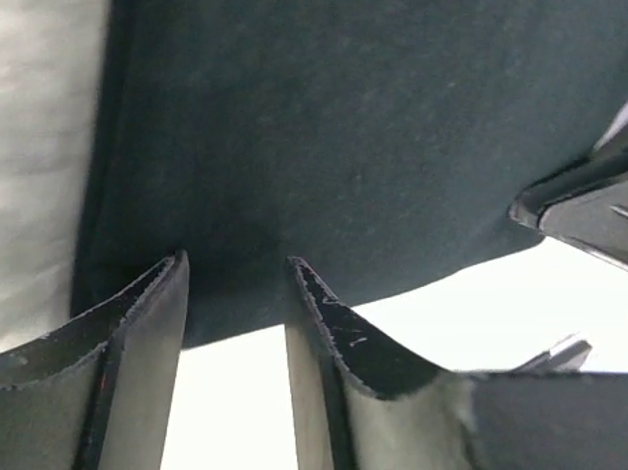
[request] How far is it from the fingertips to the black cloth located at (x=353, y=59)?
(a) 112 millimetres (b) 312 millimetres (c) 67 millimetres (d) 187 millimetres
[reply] c
